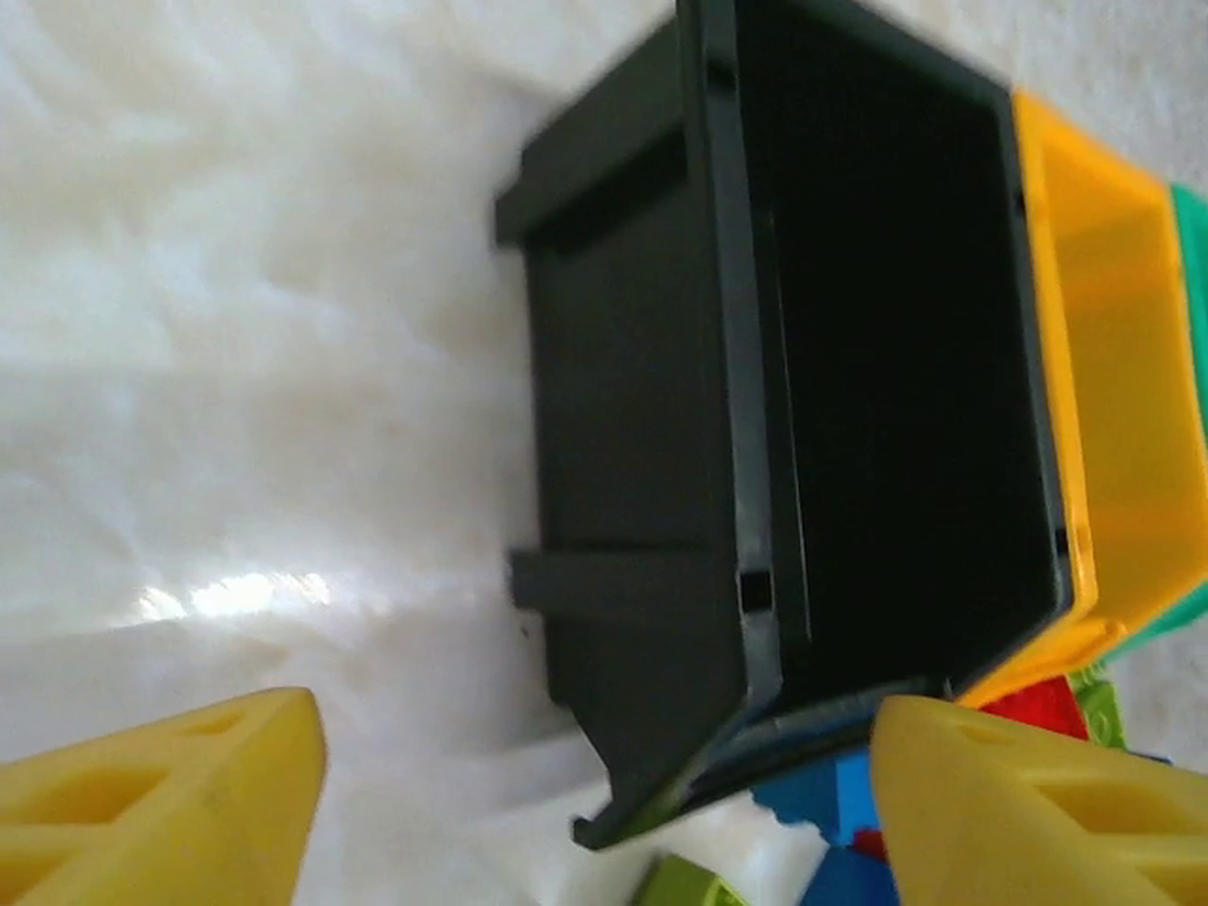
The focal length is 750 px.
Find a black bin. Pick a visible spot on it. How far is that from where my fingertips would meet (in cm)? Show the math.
Where the fingertips would meet: pixel (597, 730), depth ≈ 9.4 cm
Black bin: pixel (803, 520), depth ≈ 24.3 cm
Forward = object depth − fingertip depth = 24.3 − 9.4 = 14.9 cm
Right of the fingertips ≈ 6.8 cm
Down from the fingertips ≈ -1.4 cm
Distance = √(forward² + right² + down²) = √(14.9² + 6.8² + (-1.4)²) = 16.4 cm
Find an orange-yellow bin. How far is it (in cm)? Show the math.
Position in the image: (1101, 216)
Opposite edges: (1082, 667), (1126, 165)
Size in pixels = √((1126 − 1082)² + (667 − 165)²) = 504 px
Physical size ≈ 17.4 cm
Distance = focal length × physical size / size in pixels = 750 × 17.4 / 504 = 25.9 cm
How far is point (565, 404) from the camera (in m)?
0.18
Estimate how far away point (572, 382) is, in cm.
17.3
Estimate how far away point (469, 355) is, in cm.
18.4
